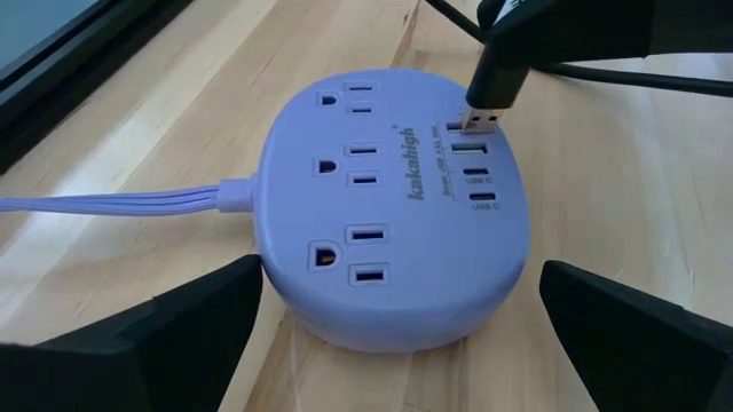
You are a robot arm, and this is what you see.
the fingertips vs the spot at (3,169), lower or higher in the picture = Lower.
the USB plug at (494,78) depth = 4.1 inches.
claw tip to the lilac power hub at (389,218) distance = 0.7 inches.
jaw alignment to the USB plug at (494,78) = Right: 1.0 inches and up: 2.2 inches.
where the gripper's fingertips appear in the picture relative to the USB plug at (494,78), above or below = Below.
